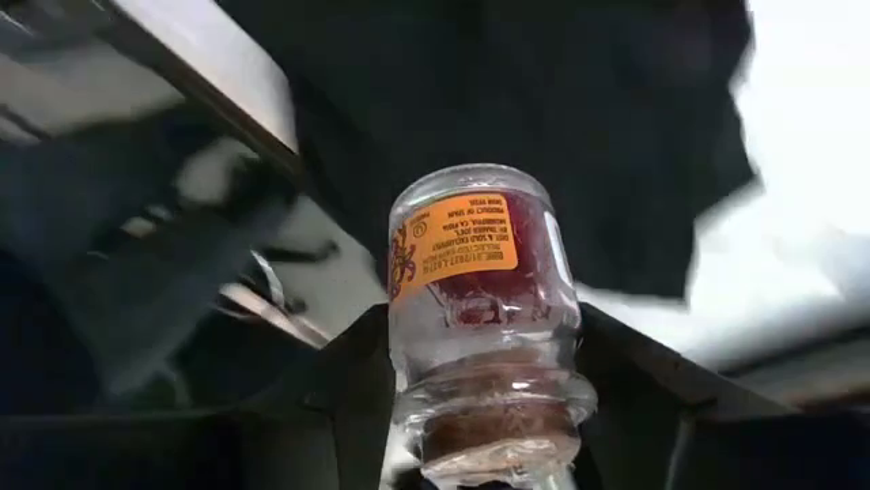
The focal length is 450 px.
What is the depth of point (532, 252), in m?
0.088
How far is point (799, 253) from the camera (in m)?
0.216
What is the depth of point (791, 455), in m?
0.044
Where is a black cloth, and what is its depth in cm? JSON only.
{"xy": [568, 90], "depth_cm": 15.2}
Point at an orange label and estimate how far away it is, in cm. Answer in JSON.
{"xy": [454, 238], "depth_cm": 8.8}
